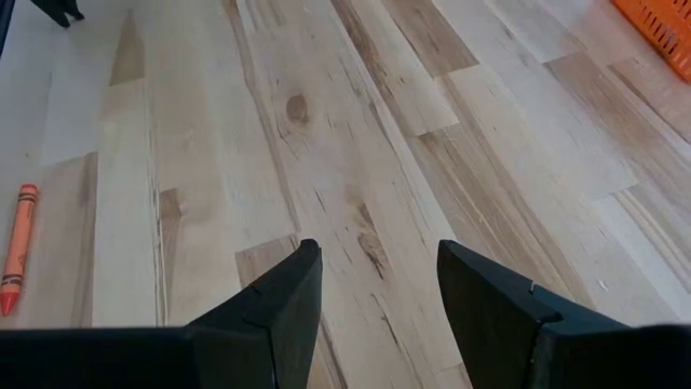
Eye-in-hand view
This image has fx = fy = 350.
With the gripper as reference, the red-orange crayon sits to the left.
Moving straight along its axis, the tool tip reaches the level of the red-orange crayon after 3.2 inches.
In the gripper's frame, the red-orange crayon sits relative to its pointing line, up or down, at 2.8 inches down.
